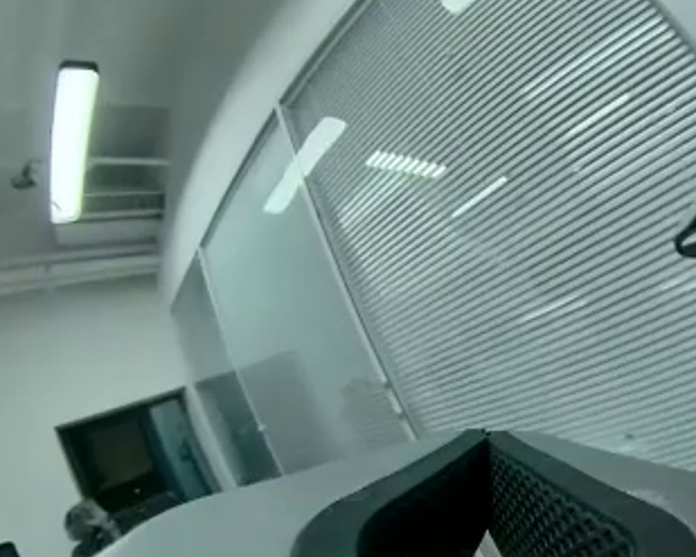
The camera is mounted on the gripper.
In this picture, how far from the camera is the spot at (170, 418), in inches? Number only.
132.2
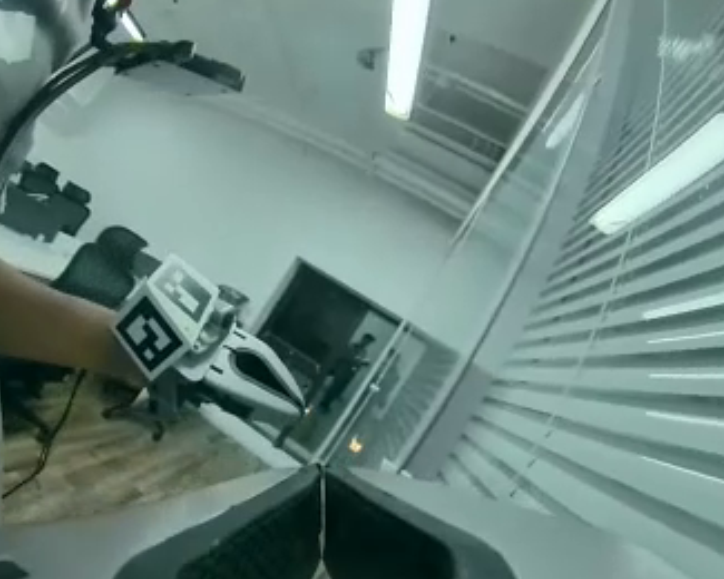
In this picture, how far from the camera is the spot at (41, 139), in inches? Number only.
137.1
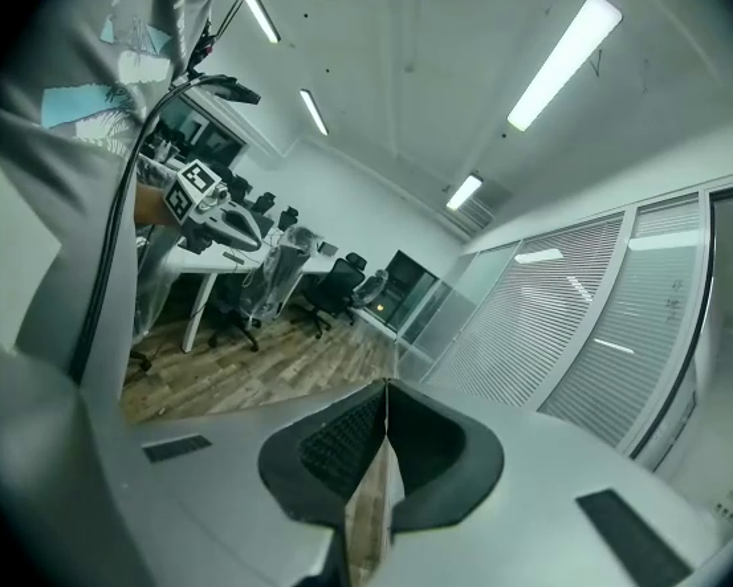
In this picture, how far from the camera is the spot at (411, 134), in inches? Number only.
121.7
